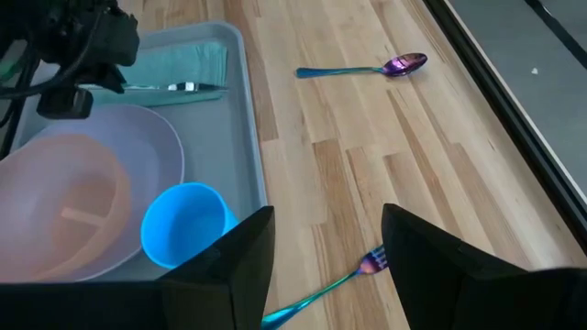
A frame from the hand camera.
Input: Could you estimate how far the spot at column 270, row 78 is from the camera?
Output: 19.5 inches
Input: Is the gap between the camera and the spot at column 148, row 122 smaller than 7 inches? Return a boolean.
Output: False
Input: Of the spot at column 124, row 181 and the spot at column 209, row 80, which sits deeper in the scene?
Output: The spot at column 209, row 80
